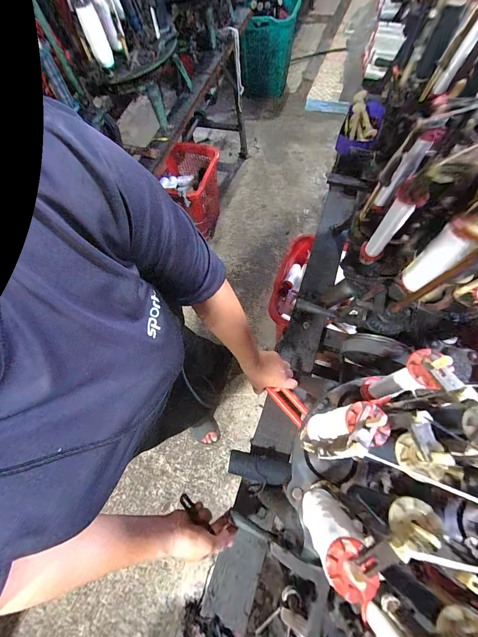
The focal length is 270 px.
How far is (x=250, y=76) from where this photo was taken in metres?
1.75

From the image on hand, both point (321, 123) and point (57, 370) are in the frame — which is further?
point (321, 123)

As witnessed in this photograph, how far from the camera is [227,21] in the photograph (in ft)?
3.56

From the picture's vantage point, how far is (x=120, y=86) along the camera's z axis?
81.8cm

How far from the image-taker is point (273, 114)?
1.87 meters

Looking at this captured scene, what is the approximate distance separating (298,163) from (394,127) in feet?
3.91

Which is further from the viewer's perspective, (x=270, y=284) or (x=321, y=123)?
(x=321, y=123)

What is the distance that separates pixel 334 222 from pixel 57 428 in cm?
85.3

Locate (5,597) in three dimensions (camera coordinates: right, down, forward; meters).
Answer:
(-0.256, 0.302, 0.294)

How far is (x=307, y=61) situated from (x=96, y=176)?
8.237ft

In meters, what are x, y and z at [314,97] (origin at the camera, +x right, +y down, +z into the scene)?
(0.537, -1.614, 1.916)

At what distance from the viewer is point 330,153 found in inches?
67.29

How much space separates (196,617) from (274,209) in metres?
1.73

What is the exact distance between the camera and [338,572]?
0.24 metres

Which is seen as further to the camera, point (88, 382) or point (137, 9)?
point (137, 9)

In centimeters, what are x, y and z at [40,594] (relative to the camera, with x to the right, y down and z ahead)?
(-23.0, 31.4, 31.2)

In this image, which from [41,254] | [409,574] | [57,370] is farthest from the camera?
[409,574]

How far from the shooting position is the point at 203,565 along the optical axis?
107.3 cm

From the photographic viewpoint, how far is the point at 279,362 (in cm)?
59.7

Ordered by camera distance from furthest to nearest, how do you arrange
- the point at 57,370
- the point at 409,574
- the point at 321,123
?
the point at 321,123, the point at 409,574, the point at 57,370

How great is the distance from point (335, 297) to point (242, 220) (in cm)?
120.3

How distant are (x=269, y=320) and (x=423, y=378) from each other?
1.15 meters

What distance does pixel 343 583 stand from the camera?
240mm
